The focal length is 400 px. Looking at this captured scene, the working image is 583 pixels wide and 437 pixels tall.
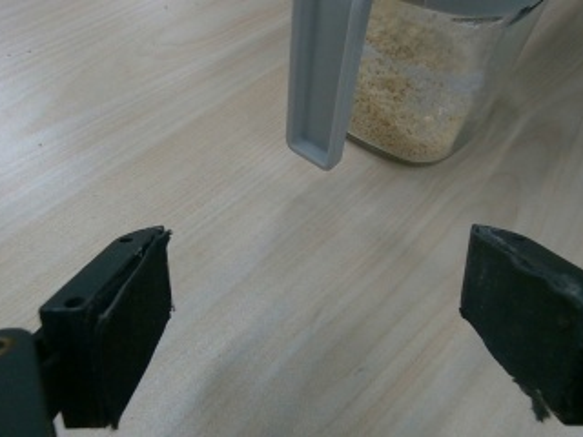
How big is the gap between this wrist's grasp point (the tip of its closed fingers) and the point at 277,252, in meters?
0.039

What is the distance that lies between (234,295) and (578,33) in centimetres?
24.9

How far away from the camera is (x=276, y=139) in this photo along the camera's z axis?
0.184m

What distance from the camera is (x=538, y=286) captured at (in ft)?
0.227

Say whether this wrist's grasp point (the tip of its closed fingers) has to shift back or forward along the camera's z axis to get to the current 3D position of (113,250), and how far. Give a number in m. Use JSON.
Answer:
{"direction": "back", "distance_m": 0.031}

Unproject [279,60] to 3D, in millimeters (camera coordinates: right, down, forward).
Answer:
(-7, -87, 219)

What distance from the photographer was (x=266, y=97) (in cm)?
20.1

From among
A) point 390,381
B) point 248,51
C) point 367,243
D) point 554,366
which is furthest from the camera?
point 248,51

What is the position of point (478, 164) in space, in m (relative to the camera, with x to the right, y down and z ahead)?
(0.082, -0.024, 0.174)

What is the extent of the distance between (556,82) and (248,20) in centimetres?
17.6

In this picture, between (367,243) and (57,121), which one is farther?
(57,121)

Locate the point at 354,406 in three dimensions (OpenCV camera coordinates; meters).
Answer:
(0.019, 0.057, 0.120)

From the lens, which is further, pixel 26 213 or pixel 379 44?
pixel 26 213

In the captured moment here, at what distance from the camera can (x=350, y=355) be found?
0.128 meters

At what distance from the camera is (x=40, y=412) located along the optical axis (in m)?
0.049

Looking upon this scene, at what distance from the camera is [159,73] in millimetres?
213

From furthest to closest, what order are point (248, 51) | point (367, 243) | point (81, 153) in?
point (248, 51), point (81, 153), point (367, 243)

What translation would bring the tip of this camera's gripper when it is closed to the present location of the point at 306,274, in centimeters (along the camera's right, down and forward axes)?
(-0.2, 1.3, 3.1)

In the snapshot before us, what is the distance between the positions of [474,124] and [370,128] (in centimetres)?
4.6

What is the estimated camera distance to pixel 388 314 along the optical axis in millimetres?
136

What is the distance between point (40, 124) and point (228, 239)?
0.118 metres

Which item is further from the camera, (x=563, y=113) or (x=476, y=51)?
(x=563, y=113)

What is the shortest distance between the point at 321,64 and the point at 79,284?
9.0 centimetres

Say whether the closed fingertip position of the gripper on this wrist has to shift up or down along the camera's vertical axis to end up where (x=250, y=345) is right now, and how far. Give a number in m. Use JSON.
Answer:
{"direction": "down", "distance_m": 0.034}

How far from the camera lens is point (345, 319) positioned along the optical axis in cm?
13.5

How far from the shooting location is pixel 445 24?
0.400 ft
